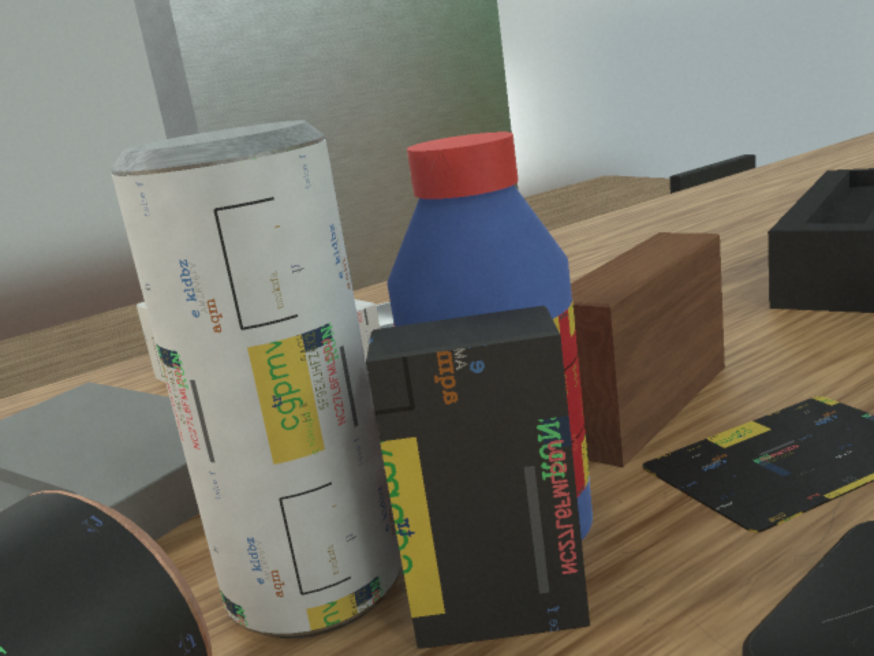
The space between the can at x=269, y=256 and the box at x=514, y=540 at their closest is 7 millimetres.
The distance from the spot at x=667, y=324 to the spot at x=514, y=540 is 133 millimetres.
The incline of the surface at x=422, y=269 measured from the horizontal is 61 degrees.
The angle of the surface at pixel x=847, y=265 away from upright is 0 degrees.
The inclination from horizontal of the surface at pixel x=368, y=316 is 89 degrees.
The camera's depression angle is 18 degrees.
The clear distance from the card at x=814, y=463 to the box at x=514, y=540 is 53 millimetres.
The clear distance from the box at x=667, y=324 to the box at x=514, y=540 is 64 millimetres.
